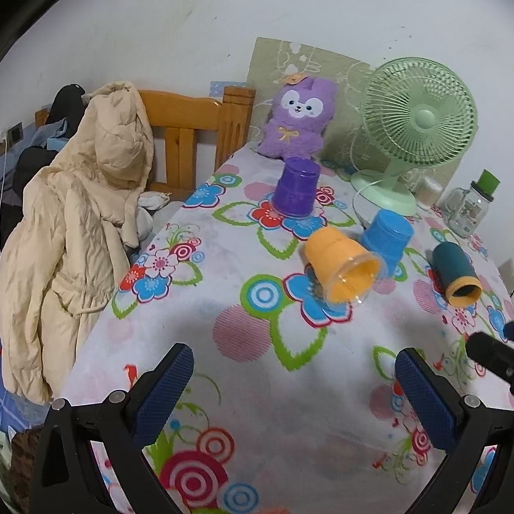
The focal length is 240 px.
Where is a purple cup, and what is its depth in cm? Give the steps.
Pixel: (296, 192)
Endpoints: (277, 183), (316, 191)
Size in pixels = sqrt((316 - 277)^2 + (191 - 183)^2) = 40 px
Real size: about 5.7 cm
Distance from the camera = focal length * real size / size in pixels = 240 * 5.7 / 40 = 34.2 cm
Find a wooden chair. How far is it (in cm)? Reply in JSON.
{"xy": [189, 123], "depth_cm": 49.3}
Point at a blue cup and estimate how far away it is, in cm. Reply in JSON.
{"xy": [387, 237], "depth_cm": 27.9}
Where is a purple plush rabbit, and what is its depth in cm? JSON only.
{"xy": [300, 115], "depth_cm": 42.7}
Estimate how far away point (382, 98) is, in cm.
30.2
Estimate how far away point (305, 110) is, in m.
0.42
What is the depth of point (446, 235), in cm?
48.7
